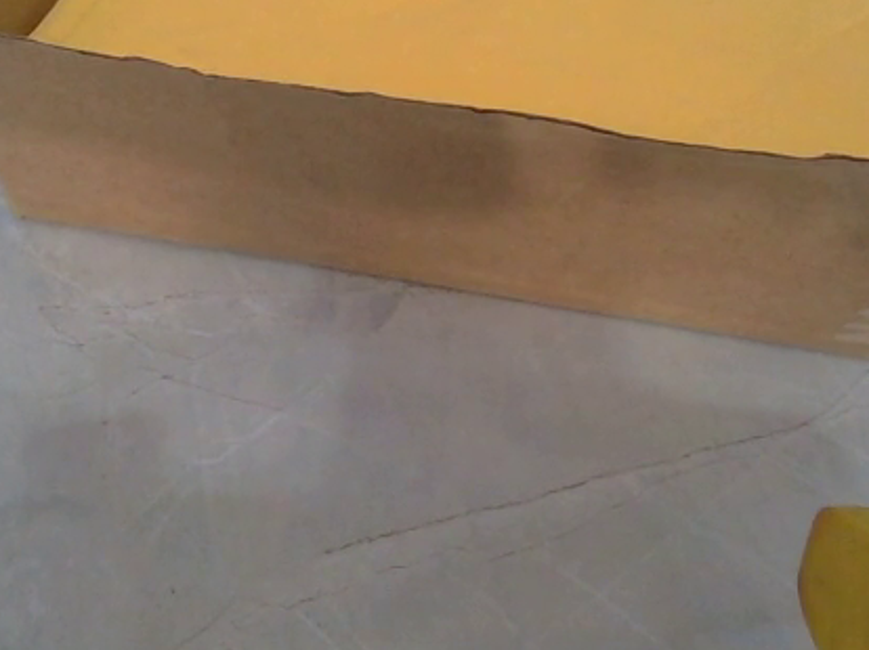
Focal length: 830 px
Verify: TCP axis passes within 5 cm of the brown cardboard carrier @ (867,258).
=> nope
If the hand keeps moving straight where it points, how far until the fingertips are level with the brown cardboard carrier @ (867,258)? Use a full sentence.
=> Only counting the approach direction, the brown cardboard carrier @ (867,258) is forward of the fingertip plane by 2.5 in.
